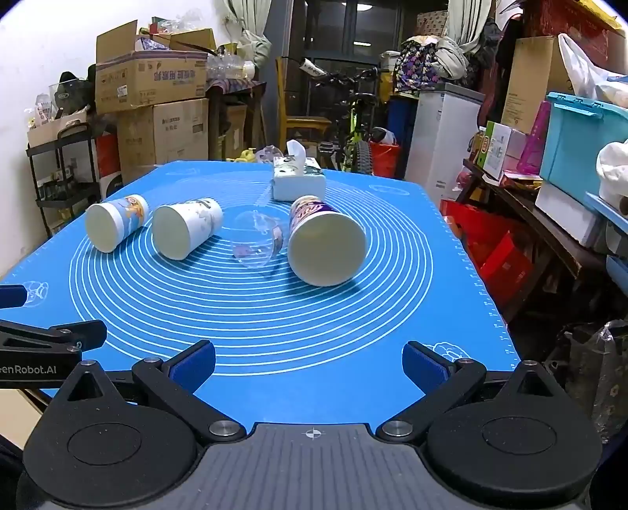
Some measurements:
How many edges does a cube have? 12 edges
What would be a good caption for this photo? Tipped-over cups on a bright blue mat await a robotic gripper.
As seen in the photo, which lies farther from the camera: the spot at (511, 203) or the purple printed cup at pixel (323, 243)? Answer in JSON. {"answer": "spot at (511, 203)"}
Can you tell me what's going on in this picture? A black two-fingered gripper with blue tips faces a blue-covered table holding several cups lying on their sides and a pack of tissues, in a cluttered storage-filled room.
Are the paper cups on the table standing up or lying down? Lying on their sides
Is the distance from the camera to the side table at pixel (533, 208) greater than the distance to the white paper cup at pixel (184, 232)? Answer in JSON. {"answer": true}
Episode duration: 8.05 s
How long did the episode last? 8.05 s
